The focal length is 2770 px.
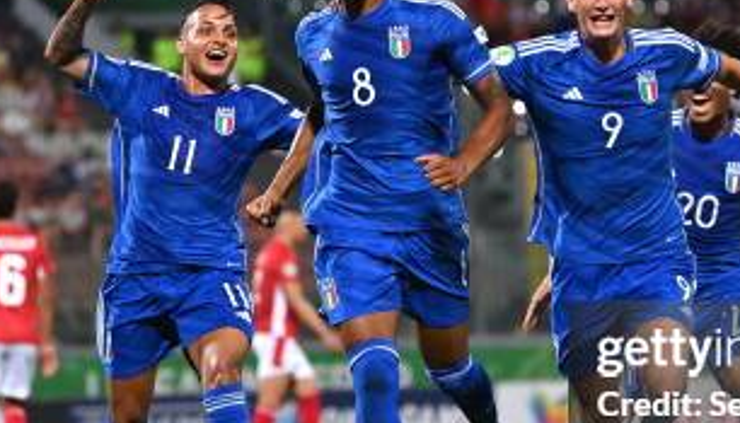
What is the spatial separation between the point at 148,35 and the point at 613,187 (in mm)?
25372

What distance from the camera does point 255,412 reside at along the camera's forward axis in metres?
26.7

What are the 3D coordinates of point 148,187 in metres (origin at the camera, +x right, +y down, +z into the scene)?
(-1.09, -0.12, 13.64)

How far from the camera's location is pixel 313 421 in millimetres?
24568

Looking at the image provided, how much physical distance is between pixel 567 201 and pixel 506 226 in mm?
18736

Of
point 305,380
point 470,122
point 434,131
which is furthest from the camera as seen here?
point 470,122

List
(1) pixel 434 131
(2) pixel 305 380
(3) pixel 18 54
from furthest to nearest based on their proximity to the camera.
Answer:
1. (3) pixel 18 54
2. (2) pixel 305 380
3. (1) pixel 434 131

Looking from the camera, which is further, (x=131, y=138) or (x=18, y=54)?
(x=18, y=54)

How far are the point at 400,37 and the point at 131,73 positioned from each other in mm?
2028

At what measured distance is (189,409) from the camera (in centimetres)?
2901

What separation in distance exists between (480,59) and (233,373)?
2.13 meters

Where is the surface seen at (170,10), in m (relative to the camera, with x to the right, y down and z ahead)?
(-2.73, -2.74, 38.00)

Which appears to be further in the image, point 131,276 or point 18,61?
point 18,61

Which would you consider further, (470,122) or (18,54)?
(18,54)

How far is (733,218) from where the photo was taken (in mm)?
14272

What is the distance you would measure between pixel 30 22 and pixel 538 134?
25.4 m

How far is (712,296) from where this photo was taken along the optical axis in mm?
14155

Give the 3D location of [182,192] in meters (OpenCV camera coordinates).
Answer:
(-0.92, -0.09, 13.60)

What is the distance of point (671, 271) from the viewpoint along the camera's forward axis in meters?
12.3

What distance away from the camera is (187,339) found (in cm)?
1350

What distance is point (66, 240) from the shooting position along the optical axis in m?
28.8

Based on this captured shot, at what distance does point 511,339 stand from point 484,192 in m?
2.66

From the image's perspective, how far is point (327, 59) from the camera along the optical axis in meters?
12.2
